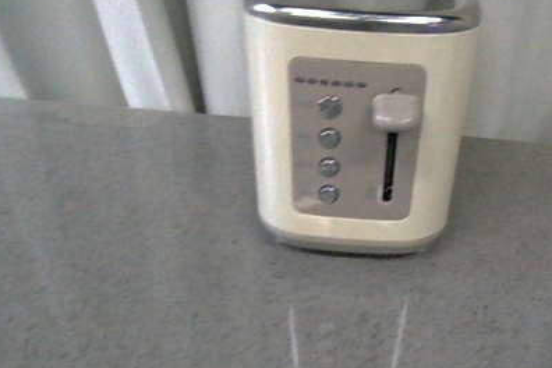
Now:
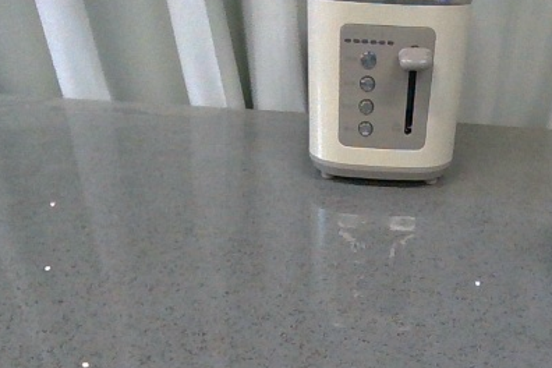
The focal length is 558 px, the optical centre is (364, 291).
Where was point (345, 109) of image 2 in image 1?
[299, 168]
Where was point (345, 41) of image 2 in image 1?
[295, 80]
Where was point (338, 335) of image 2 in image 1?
out of view
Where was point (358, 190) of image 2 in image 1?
[323, 265]
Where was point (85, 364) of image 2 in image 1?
out of view
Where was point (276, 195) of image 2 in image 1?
[213, 277]
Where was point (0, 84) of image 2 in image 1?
out of view
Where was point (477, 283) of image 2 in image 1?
out of view
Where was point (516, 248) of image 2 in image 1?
out of view
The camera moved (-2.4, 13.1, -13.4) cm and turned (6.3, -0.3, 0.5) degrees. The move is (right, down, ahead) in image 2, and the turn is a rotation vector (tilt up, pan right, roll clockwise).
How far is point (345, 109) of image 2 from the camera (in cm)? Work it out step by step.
In image 1: (299, 168)
Lens distortion: small
With the camera's turn undone = (299, 168) rotated by (-6.3, 0.3, -0.5) degrees = (302, 232)
Disparity in y = 232 - 109 = 123 px
Pixels from centre = 232 - 291 = -59 px
Depth = (focal length · move down - pixels from centre · move ahead) / disparity = (558 · 13.1 - (-59) · (-13.4)) / 123 = (7309.8 - 790.6) / 123 = 6519.2 / 123 = 53.0 cm
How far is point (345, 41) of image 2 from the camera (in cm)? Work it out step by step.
In image 1: (295, 80)
Lens distortion: small
With the camera's turn undone = (295, 80) rotated by (-6.3, 0.3, -0.5) degrees = (299, 148)
Disparity in y = 148 - 41 = 107 px
Pixels from centre = 148 - 291 = -143 px
Depth = (focal length · move down - pixels from centre · move ahead) / disparity = (558 · 13.1 - (-143) · (-13.4)) / 107 = (7309.8 - 1916.2) / 107 = 5393.6 / 107 = 50.4 cm
